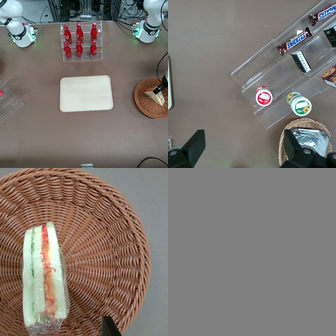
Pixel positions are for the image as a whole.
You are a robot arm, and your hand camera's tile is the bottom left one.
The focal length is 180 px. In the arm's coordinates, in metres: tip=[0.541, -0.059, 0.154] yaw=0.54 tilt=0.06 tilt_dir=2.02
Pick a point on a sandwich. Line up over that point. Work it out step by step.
Sandwich: at (44, 276)
Where the gripper would land: (53, 307)
Gap right in the image ~ -0.011 m
Gap up in the image ~ 0.031 m
Image right, in the arm's axes = (cos(yaw), sin(yaw)) = (cos(0.54), sin(0.54)) = (0.858, 0.514)
Image up, in the arm's axes = (-sin(yaw), cos(yaw)) = (-0.514, 0.858)
Move = gap right * image right + gap up * image up = -0.011 * (0.858, 0.514) + 0.031 * (-0.514, 0.858) = (-0.025, 0.021) m
Target = tip + move = (0.541, -0.059) + (-0.025, 0.021) = (0.516, -0.038) m
Length of the move = sqrt((-0.025)**2 + 0.021**2) = 0.033 m
Lined up to begin with (within 0.02 m)? 0.033 >= 0.02, so no
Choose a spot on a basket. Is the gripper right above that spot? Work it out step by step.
Basket: at (109, 233)
Where the gripper would land: (53, 307)
Gap right in the image ~ 0.089 m
Gap up in the image ~ 0.086 m
Image right, in the arm's axes = (cos(yaw), sin(yaw)) = (cos(0.54), sin(0.54)) = (0.858, 0.514)
Image up, in the arm's axes = (-sin(yaw), cos(yaw)) = (-0.514, 0.858)
Move = gap right * image right + gap up * image up = 0.089 * (0.858, 0.514) + 0.086 * (-0.514, 0.858) = (0.032, 0.120) m
Target = tip + move = (0.541, -0.059) + (0.032, 0.120) = (0.573, 0.061) m
Length of the move = sqrt(0.032**2 + 0.120**2) = 0.124 m
Lined up (within 0.02 m)? 0.124 >= 0.02, so no
